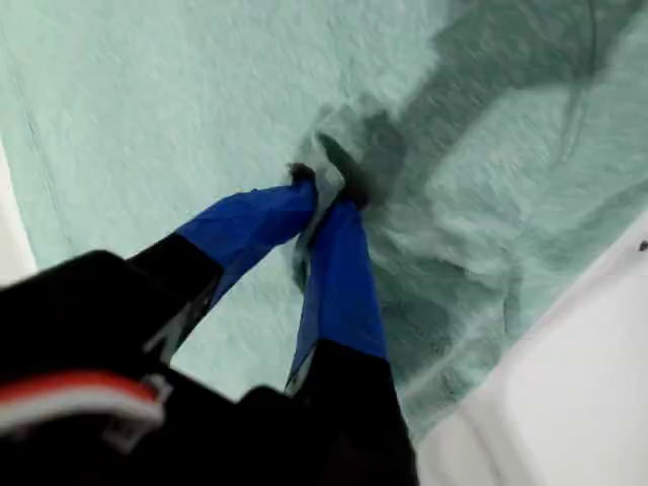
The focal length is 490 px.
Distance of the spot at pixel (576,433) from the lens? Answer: ~199 mm.
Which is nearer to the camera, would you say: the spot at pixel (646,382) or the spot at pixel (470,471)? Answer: The spot at pixel (646,382).
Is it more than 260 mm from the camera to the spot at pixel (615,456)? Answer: No.
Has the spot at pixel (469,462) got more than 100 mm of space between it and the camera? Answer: Yes.
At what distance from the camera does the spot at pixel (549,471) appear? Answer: ~208 mm.
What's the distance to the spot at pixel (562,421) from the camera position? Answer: ~200 mm.
